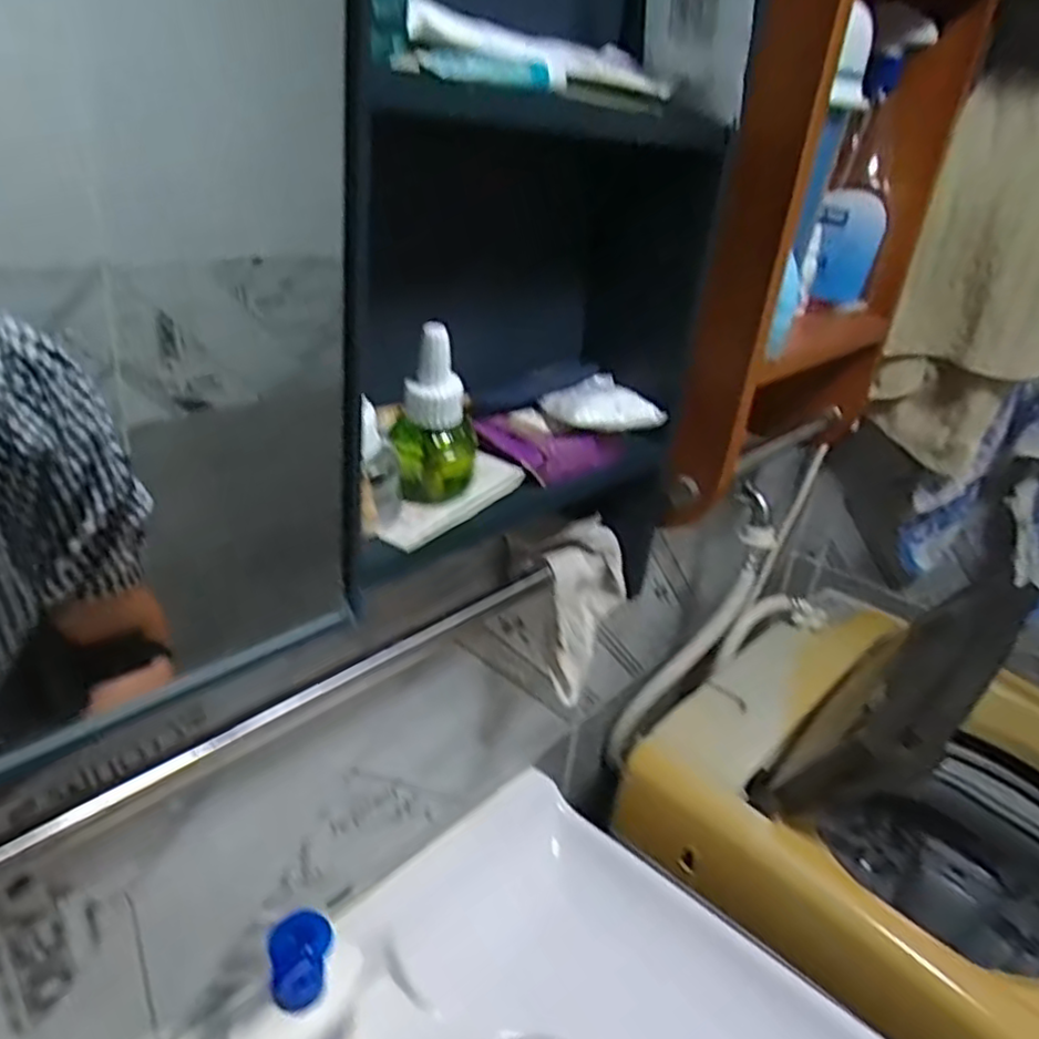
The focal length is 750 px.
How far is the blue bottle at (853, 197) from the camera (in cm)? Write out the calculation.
Opposite edges: (898, 54), (828, 307)
Actual span ≈ 22.0 cm
Span in the image = √((898 − 828)² + (307 − 54)²) = 263 px
Distance = focal length × actual span ÷ span in the image = 750 × 22.0 ÷ 263 = 62.7 cm
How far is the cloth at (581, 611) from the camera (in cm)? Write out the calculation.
Opposite edges: (569, 525), (576, 705)
Actual span ≈ 13.6 cm
Span in the image = √((576 − 569)² + (705 − 525)²) = 180 px
Distance = focal length × actual span ÷ span in the image = 750 × 13.6 ÷ 180 = 56.7 cm
